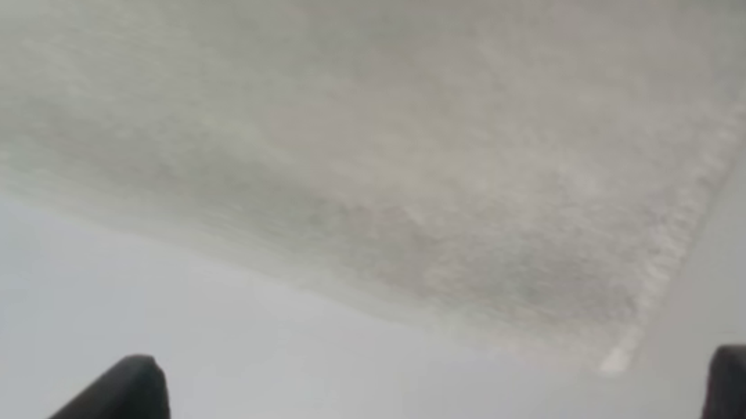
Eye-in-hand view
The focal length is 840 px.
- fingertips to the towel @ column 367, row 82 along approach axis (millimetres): 74
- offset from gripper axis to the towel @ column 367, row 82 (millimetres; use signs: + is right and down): -10, -25
